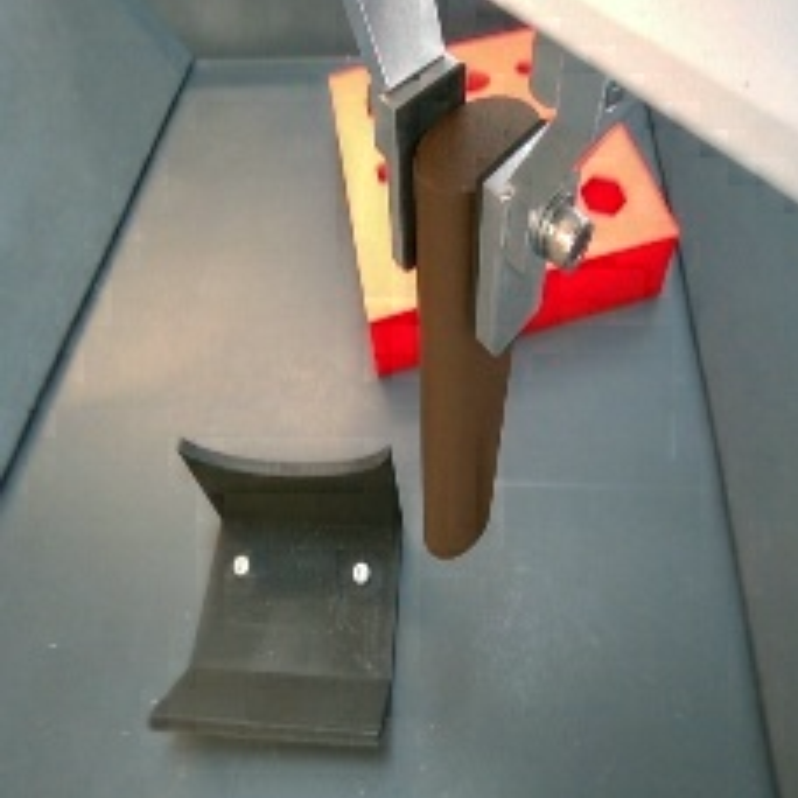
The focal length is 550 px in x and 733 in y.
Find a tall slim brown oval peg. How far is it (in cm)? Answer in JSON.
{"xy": [463, 386], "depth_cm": 17.1}
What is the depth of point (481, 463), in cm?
20.3
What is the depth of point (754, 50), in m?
0.062
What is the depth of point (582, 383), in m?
0.399
